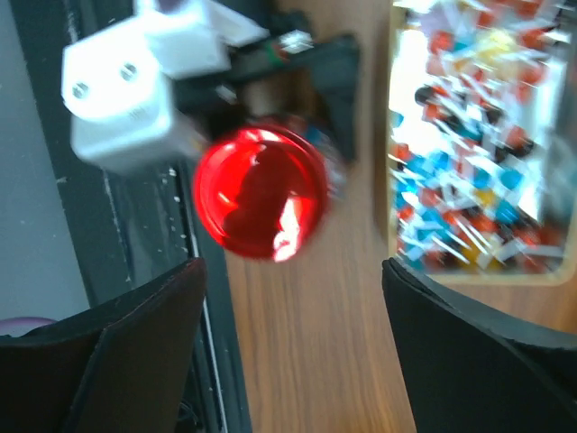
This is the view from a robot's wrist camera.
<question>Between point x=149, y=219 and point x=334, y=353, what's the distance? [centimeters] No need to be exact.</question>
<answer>21</answer>
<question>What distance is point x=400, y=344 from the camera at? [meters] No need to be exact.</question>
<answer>0.12</answer>
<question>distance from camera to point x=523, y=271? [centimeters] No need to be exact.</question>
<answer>26</answer>
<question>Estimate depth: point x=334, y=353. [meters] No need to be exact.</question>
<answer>0.34</answer>
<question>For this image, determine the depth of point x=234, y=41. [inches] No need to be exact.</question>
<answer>6</answer>
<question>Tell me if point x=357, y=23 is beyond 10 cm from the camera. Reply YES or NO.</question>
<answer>YES</answer>
